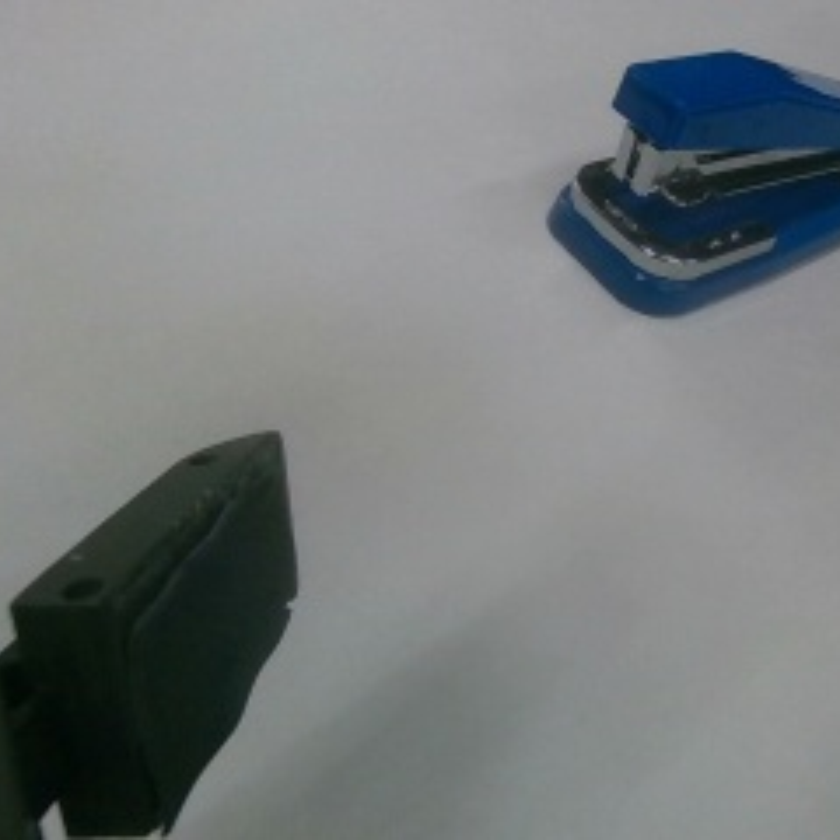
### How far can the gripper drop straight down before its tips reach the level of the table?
53 millimetres

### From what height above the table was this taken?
142 millimetres

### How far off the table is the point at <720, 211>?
17 millimetres

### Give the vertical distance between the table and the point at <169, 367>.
0 millimetres

